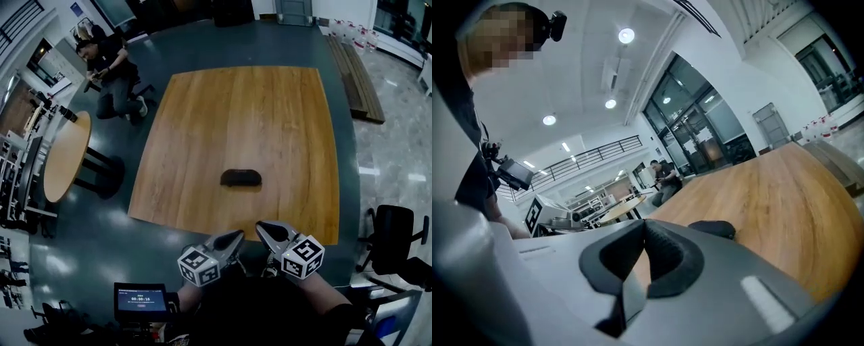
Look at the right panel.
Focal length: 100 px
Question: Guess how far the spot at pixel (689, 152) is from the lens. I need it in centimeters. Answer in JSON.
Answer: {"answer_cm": 400.6}

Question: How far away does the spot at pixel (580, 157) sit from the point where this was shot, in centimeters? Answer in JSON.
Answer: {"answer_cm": 457.5}

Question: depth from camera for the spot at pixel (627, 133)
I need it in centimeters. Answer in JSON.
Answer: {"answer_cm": 577.1}

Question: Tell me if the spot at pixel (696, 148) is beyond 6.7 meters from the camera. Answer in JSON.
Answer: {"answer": false}

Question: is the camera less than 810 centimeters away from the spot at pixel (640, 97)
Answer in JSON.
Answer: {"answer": true}

